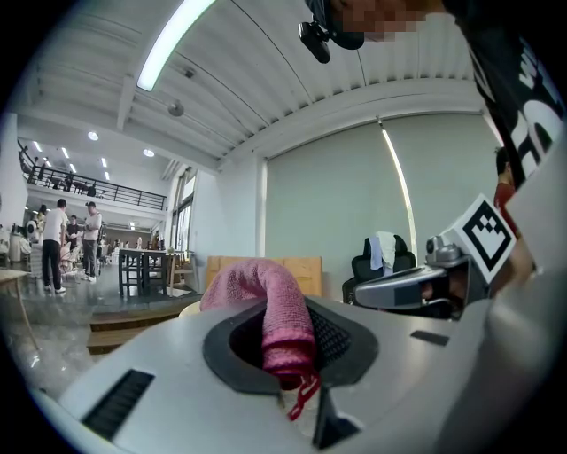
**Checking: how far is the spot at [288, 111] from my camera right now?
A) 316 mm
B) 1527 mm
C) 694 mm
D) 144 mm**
B

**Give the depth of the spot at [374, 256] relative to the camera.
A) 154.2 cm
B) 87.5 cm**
B

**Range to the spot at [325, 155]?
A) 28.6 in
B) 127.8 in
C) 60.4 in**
C

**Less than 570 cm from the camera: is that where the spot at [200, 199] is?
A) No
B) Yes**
B

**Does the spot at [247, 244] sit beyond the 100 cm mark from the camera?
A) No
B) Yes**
B

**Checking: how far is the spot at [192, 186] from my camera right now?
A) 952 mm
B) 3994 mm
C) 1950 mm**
B

